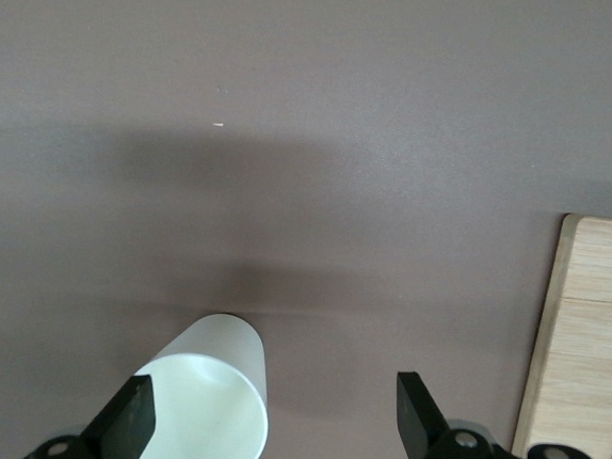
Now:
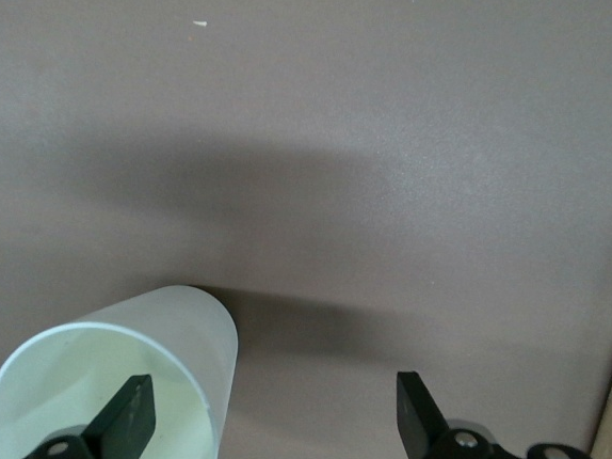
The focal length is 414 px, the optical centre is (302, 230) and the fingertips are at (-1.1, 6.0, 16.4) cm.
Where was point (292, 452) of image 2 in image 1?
[309, 426]
